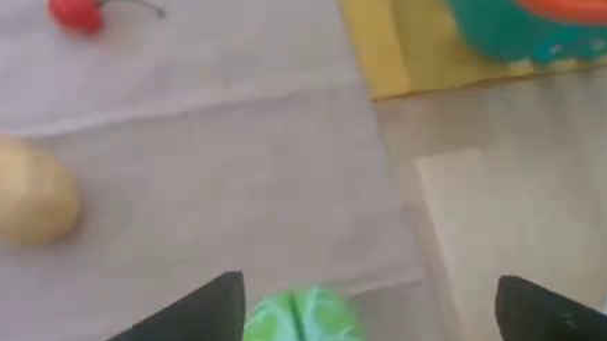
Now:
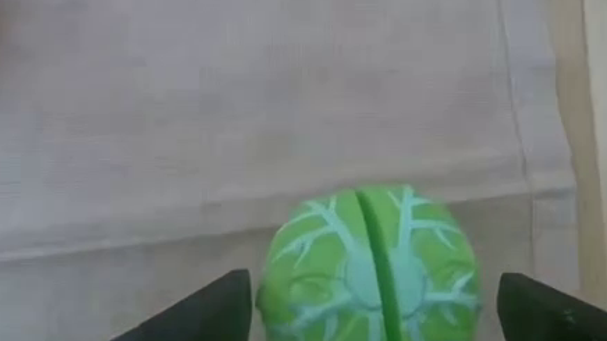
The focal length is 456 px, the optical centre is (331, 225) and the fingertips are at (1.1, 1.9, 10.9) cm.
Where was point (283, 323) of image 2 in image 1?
out of view
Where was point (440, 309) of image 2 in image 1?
out of view
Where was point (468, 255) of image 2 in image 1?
[349, 317]
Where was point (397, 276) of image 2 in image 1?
[307, 330]
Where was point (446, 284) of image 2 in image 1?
[335, 332]
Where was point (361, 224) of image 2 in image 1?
[287, 306]
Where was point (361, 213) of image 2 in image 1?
[288, 300]
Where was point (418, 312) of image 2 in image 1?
out of view
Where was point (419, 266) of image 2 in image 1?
[318, 323]
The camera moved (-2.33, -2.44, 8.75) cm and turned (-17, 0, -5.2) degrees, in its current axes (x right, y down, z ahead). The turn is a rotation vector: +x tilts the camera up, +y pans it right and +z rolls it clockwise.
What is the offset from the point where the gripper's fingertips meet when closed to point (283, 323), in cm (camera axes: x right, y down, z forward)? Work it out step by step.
In image 1: out of view, so can't triangulate
Estimated depth ~ 9.8 cm
Right of the camera = (x - centre x) * depth / focal length = (283 - 331) * 9.8 / 456 = -1.0 cm
Down from the camera = (y - centre y) * depth / focal length = (323 - 225) * 9.8 / 456 = 2.1 cm
From the fingertips = (right, down, depth) - fingertips = (-1.0, 2.1, 9.8) - (1.1, 1.9, 10.9) = (-2.1, 0.2, -1.1) cm
Is that point where the fingertips would close? maybe
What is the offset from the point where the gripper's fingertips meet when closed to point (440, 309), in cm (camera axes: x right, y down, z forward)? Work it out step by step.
In image 1: out of view, so can't triangulate
Estimated depth ~ 9.6 cm
Right of the camera = (x - centre x) * depth / focal length = (440 - 331) * 9.6 / 456 = 2.3 cm
Down from the camera = (y - centre y) * depth / focal length = (309 - 225) * 9.6 / 456 = 1.8 cm
From the fingertips = (right, down, depth) - fingertips = (2.3, 1.8, 9.6) - (1.1, 1.9, 10.9) = (1.2, -0.1, -1.3) cm
Is that point where the fingertips would close? yes
